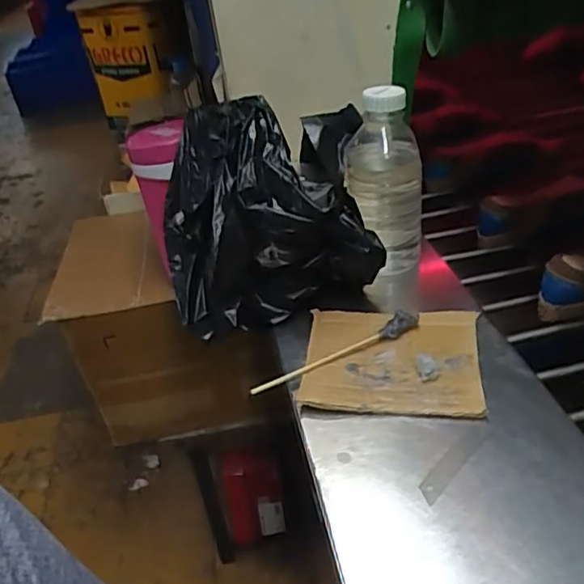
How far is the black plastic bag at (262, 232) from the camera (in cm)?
66.4
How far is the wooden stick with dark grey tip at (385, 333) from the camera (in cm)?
60.5
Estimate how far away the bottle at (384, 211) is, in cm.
74.8
